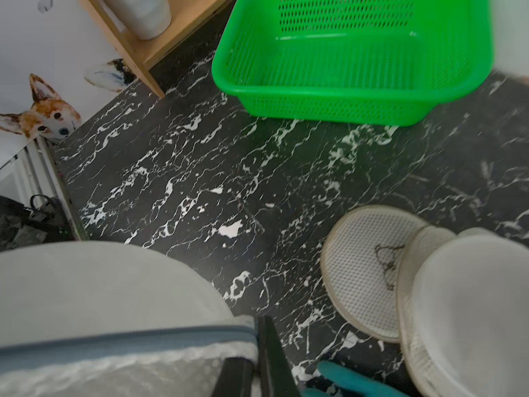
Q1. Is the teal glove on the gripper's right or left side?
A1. Right

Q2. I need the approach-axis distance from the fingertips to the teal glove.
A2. 8.1 centimetres

